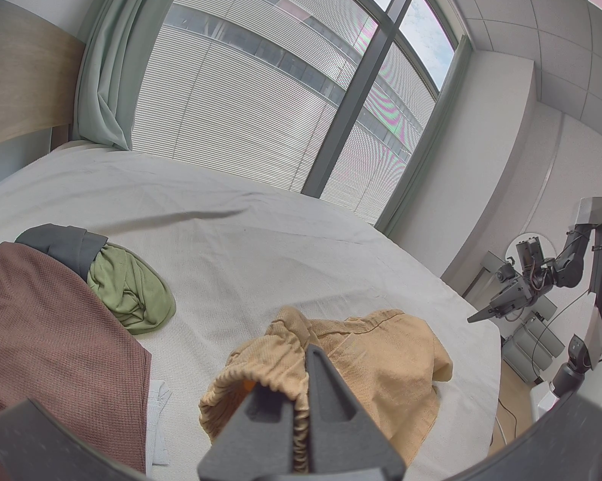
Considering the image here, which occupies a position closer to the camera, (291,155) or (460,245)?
(291,155)

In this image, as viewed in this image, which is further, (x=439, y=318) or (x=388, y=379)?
(x=439, y=318)

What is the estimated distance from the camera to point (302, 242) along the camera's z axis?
621 mm

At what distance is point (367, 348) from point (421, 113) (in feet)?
7.690

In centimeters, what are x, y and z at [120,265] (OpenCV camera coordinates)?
(-23.8, 3.2, 19.9)

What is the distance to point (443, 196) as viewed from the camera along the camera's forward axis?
170.0 centimetres

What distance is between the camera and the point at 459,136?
5.071ft

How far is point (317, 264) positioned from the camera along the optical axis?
534mm

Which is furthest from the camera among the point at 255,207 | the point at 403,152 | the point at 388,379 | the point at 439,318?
the point at 403,152

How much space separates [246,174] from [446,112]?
215.6 centimetres

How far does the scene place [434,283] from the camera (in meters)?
0.856

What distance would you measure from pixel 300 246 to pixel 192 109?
96.4 centimetres

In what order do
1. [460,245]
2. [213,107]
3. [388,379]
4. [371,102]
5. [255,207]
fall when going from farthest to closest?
[460,245] > [371,102] > [213,107] > [255,207] > [388,379]

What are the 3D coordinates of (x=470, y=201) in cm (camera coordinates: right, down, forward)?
(162.3, -37.6, 150.4)

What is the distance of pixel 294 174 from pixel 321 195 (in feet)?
0.937

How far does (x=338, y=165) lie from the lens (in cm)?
149.5

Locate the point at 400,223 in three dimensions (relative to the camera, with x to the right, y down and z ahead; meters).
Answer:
(1.093, -0.190, 2.016)

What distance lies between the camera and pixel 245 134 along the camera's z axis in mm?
1089

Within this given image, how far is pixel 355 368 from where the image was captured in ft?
0.443

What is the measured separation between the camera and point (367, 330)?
0.205 m

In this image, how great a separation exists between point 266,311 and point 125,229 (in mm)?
316

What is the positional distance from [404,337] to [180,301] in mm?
316
